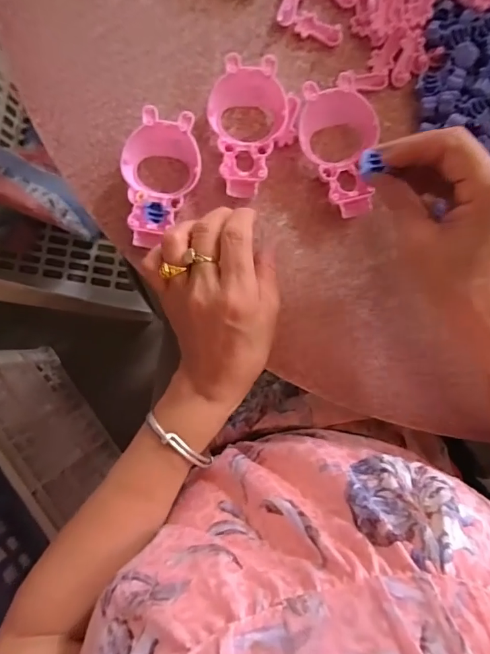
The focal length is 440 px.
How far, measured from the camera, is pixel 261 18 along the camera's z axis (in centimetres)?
36.4

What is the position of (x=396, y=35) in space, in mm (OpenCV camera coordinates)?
(121, -233, 349)

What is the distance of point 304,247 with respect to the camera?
35.9 cm

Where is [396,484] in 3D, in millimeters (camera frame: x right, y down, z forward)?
(87, 91, 251)

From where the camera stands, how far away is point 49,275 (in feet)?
3.67

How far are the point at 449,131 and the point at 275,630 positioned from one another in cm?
26.9

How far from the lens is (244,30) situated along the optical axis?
1.194 ft

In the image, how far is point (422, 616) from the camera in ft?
0.60

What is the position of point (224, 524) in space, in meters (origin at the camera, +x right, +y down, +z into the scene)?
(-0.013, 0.132, 0.292)

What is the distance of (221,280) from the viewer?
0.28 meters

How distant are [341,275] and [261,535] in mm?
204

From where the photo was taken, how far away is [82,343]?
43.51 inches

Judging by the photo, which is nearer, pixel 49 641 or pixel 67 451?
pixel 49 641

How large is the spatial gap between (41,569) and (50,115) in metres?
0.35

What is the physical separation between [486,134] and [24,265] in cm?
106.8

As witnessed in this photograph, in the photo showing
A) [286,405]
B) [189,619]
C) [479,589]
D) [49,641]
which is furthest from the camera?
[286,405]

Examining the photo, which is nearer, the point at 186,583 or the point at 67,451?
the point at 186,583

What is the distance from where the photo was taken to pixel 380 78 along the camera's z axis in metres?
0.35

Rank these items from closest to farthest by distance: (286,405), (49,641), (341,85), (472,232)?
(472,232) → (49,641) → (341,85) → (286,405)

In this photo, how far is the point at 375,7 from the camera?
0.34m

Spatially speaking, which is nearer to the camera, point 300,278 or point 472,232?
point 472,232

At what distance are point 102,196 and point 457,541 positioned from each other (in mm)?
341
